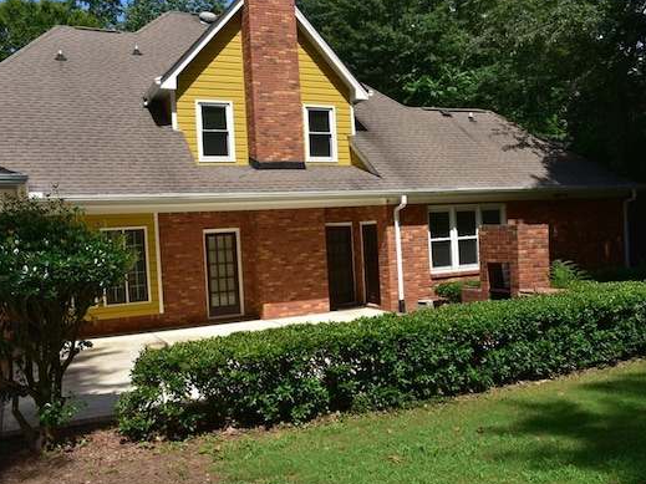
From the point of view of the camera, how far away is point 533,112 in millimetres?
25340

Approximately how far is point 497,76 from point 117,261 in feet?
69.4

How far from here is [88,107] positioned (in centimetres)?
1362

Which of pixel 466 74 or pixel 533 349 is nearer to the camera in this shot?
pixel 533 349

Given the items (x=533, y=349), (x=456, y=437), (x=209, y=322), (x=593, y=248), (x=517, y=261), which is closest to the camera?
(x=456, y=437)

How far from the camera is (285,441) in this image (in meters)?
5.62

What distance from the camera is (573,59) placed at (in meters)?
16.4

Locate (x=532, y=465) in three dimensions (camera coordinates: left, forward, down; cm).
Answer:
(-168, 472, 180)

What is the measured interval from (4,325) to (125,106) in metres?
9.54

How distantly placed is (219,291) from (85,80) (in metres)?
6.22

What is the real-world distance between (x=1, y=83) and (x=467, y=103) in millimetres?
18200

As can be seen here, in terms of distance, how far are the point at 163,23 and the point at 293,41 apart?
572cm

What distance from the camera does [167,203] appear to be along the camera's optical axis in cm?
1146

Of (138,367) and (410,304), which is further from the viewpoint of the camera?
(410,304)

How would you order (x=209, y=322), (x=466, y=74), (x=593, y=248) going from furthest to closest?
(x=466, y=74)
(x=593, y=248)
(x=209, y=322)

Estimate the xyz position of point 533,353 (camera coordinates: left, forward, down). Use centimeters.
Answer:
(-266, 747, 142)

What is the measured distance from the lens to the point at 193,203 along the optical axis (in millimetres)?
11724

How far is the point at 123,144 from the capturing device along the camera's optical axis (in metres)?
12.8

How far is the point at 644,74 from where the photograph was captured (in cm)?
1518

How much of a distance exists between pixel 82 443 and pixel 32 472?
0.67 meters

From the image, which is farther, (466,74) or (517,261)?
(466,74)

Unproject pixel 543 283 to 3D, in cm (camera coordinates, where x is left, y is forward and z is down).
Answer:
(-377, 1012, 70)

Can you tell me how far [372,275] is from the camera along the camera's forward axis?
15.4 m
